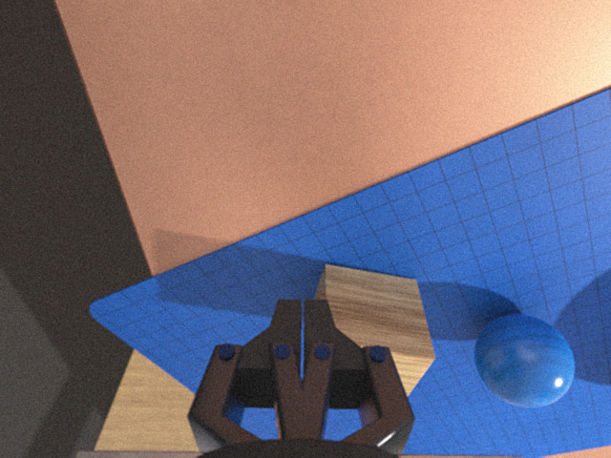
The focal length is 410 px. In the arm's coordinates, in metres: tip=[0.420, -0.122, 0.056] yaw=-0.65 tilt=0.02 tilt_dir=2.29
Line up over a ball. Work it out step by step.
Ball: pixel (524, 361)
Going straight down, the gripper lands at: (306, 222)
Offset right in the picture ≈ 0.097 m
Offset up in the picture ≈ -0.048 m
Picture right, in the arm's axes = (cos(yaw), sin(yaw)) = (cos(-0.65), sin(-0.65)) = (0.796, -0.605)
Picture up, in the arm's axes = (-sin(yaw), cos(yaw)) = (0.605, 0.796)
Move = offset right * picture right + offset up * picture up = 0.097 * (0.796, -0.605) + (-0.048) * (0.605, 0.796) = (0.048, -0.097) m
Target = tip + move = (0.420, -0.122) + (0.048, -0.097) = (0.468, -0.219) m
Length of the move = sqrt(0.048^2 + (-0.097)^2) = 0.108 m
Lined up before the move (within 0.02 m)? 0.108 >= 0.02, so no
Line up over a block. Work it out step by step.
Block: pixel (380, 316)
Going straight down, the gripper lands at: (306, 222)
Offset right in the picture ≈ 0.033 m
Offset up in the picture ≈ -0.028 m
Picture right, in the arm's axes = (cos(yaw), sin(yaw)) = (cos(-0.65), sin(-0.65)) = (0.796, -0.605)
Picture up, in the arm's axes = (-sin(yaw), cos(yaw)) = (0.605, 0.796)
Move = offset right * picture right + offset up * picture up = 0.033 * (0.796, -0.605) + (-0.028) * (0.605, 0.796) = (0.009, -0.042) m
Target = tip + move = (0.420, -0.122) + (0.009, -0.042) = (0.429, -0.164) m
Length of the move = sqrt(0.009^2 + (-0.042)^2) = 0.043 m
Lined up before the move (within 0.02 m)? 0.043 >= 0.02, so no
